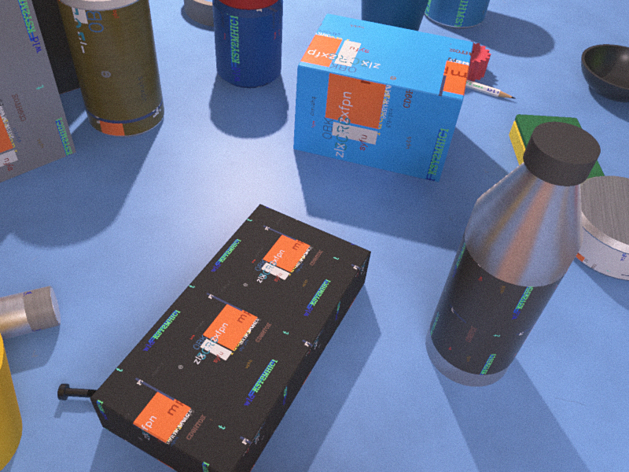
**Estimate depth: the bottle at [512, 257]. A rough figure will do. Don't use digits.**
Twenty-nine centimetres

**Can you tell how far the point at [109, 237] is from the camera? A rough figure will do. Don't use digits.**
Forty-three centimetres

**What's the z-distance of the box at [234, 346] from the camera? A rough figure will do. Don't use digits.**
Thirty-four centimetres

